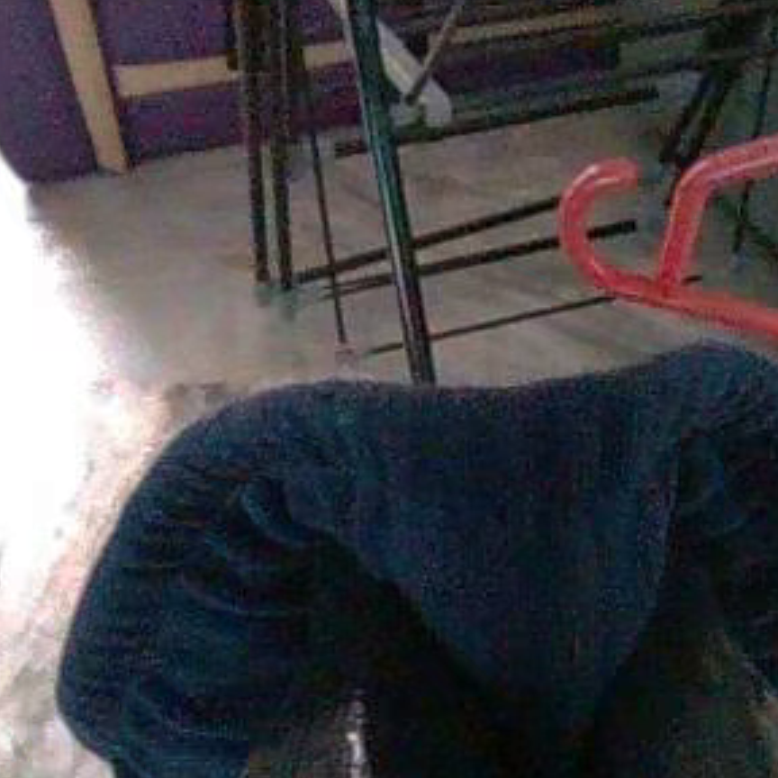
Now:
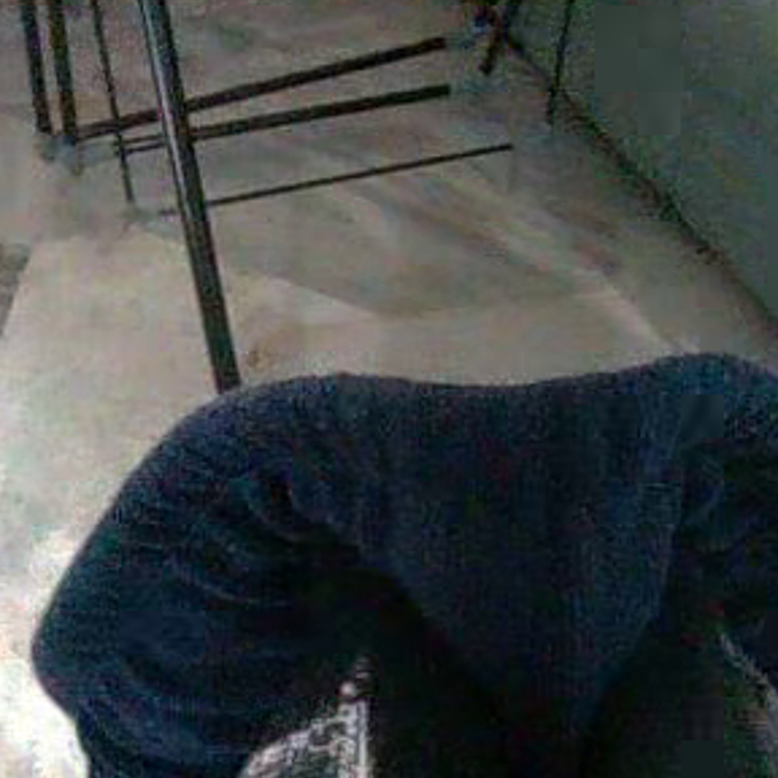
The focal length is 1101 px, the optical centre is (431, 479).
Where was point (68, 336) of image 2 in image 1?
hidden
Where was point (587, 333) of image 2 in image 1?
out of view
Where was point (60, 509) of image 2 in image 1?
hidden
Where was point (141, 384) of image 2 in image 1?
hidden
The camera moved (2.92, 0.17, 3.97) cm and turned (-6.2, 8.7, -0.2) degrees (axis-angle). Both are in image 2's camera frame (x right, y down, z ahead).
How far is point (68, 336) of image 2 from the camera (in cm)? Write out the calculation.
Same point in image 1: hidden, so can't triangulate
Depth by eye: about 105.2 cm
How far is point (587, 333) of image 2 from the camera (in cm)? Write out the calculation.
Same point in image 1: out of view, so can't triangulate
Depth by eye: about 110.4 cm
